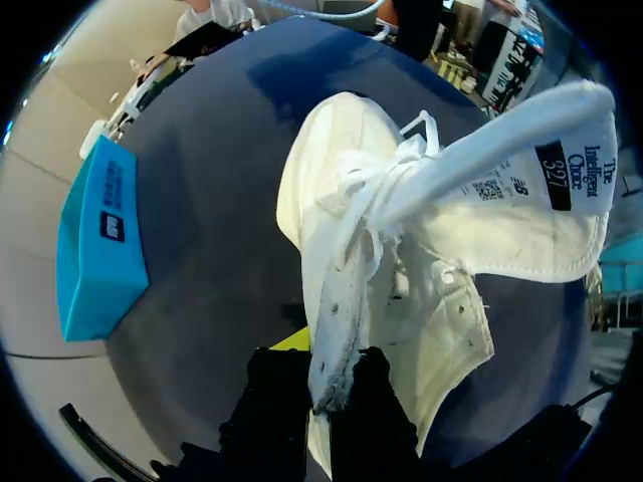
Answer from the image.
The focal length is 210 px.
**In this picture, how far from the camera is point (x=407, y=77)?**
About 27 cm.

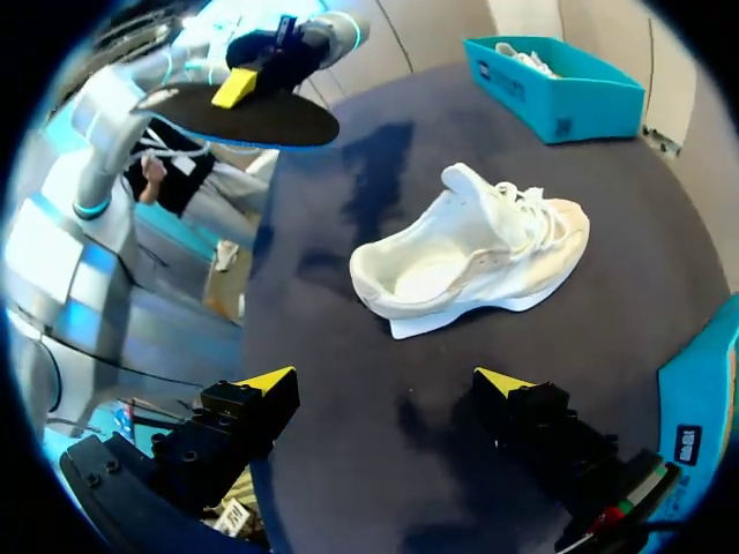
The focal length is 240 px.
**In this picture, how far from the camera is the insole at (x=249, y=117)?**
About 13 cm.

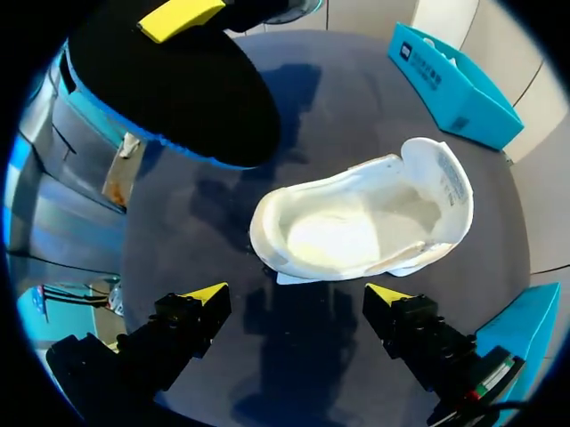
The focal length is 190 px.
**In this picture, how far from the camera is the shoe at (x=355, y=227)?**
About 19 cm.

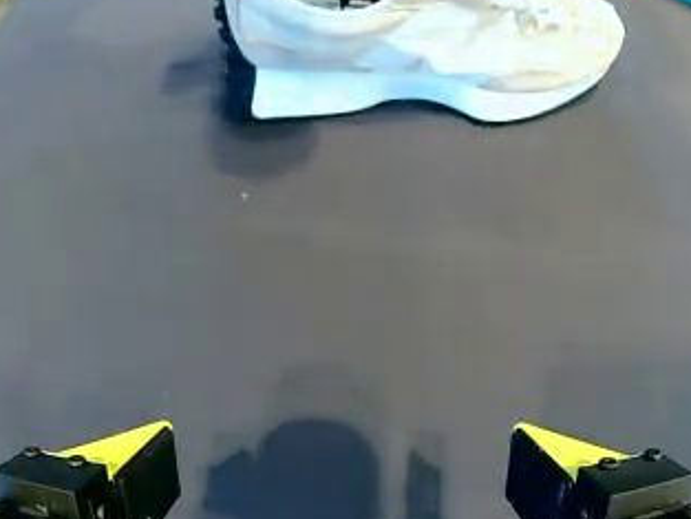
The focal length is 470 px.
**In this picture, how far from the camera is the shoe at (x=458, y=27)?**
About 23 cm.

